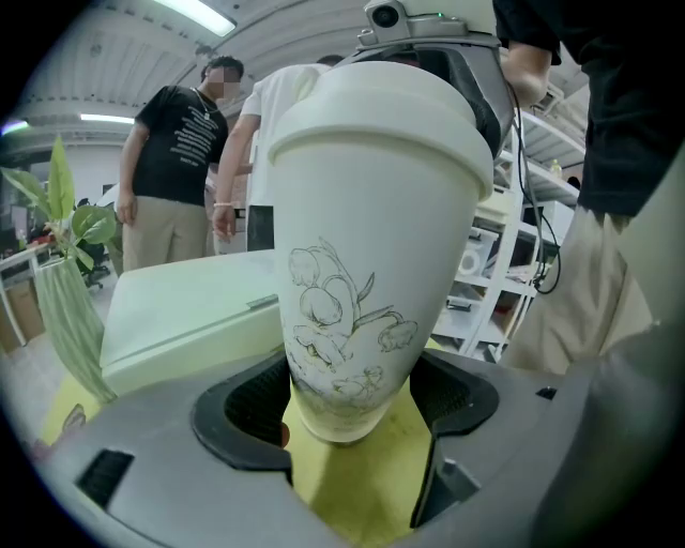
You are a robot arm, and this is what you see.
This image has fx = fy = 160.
Work out which of the point at (412, 242) and the point at (495, 282) is closer to the camera.
Answer:
The point at (412, 242)
So how far away from us is the white bottle at (364, 268) in this picture? A rough figure will do.
Answer:
39 mm
Is the point at (282, 381) more remote from the camera than the point at (326, 183)? Reply YES or NO.
Answer:
YES
Estimate the camera's range to the point at (423, 258). A rough figure will do.
Answer:
39 mm
Could you estimate how far the point at (307, 389) is from the camera? A rough figure will do.
Answer:
66 mm
What distance separates the point at (293, 374) from the camera? A rough figure will do.
Answer:
70 mm
